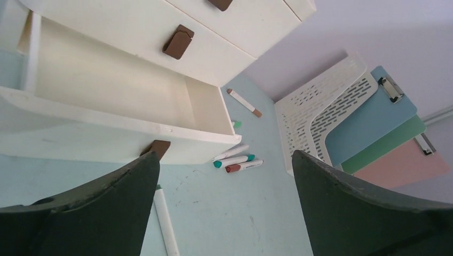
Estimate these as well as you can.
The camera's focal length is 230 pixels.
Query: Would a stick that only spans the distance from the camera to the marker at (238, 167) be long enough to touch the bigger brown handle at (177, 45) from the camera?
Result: yes
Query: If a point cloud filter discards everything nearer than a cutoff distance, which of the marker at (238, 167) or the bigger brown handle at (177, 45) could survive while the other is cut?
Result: the marker
